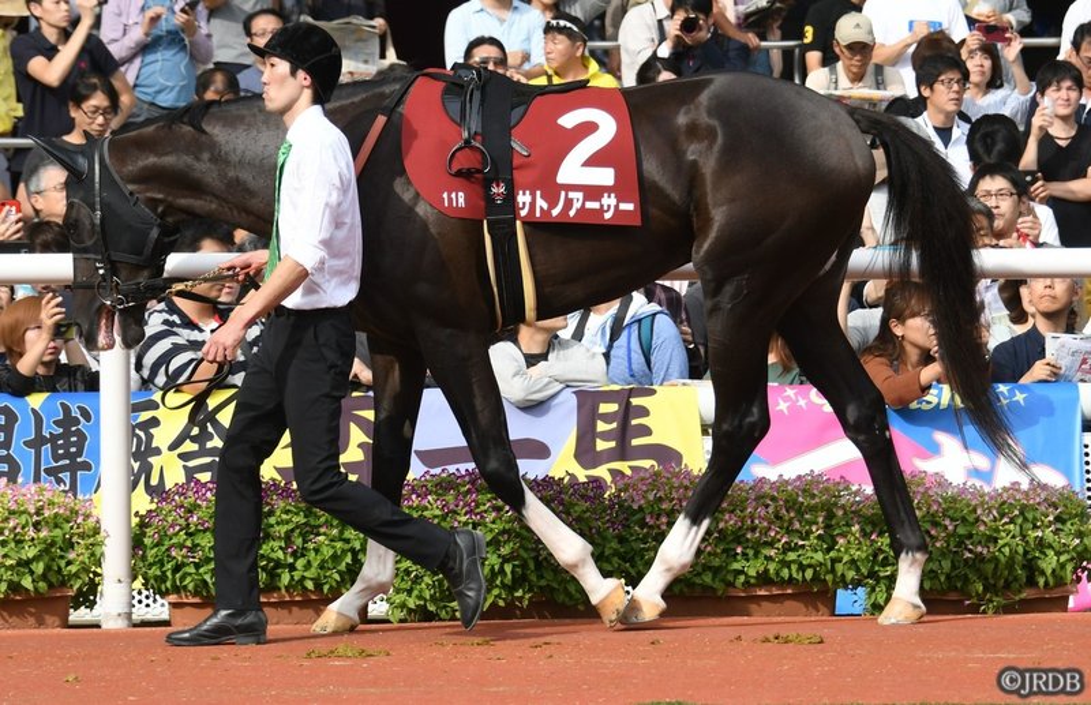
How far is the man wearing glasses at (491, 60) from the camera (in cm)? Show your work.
Endpoints: (463, 58), (527, 79)
Real size: about 41.7 cm
Size in the image = sqrt((527 - 463)^2 + (79 - 58)^2) = 67 px
Focal length: about 3390 px
Depth = focal length * real size / size in the image = 3390 * 41.7 / 67 = 2109.9 cm
